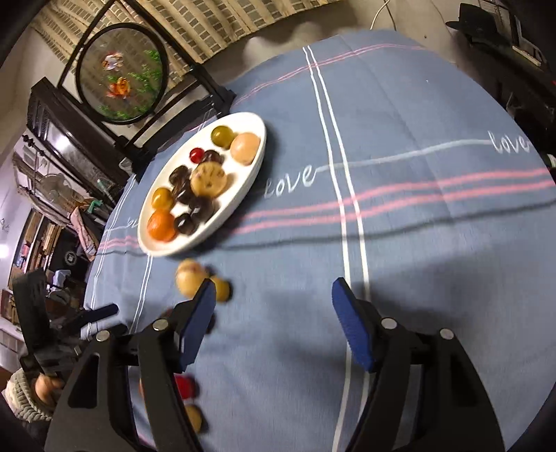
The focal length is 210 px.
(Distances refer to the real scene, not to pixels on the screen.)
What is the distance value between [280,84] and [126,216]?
481 mm

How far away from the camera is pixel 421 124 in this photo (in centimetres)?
15.7

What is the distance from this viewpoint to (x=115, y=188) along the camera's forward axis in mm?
1409

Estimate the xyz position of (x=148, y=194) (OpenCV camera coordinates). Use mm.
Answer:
(-239, -60, 346)

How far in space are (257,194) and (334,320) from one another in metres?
0.158

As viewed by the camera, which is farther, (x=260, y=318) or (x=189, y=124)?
(x=189, y=124)

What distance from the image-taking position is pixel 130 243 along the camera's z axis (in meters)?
0.358

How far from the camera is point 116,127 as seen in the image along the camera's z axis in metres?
1.137

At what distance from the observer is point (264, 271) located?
0.611ft

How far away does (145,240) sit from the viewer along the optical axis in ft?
0.915

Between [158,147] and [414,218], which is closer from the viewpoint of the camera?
[414,218]

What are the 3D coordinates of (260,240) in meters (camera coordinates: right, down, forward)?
(-0.015, 0.013, 0.203)

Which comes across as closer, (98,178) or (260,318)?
(260,318)

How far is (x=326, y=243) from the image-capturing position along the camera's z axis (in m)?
0.166

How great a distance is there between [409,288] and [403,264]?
0.018 meters

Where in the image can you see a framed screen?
(122, 73)

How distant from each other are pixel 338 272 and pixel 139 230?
1.003ft

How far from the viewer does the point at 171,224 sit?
265 mm
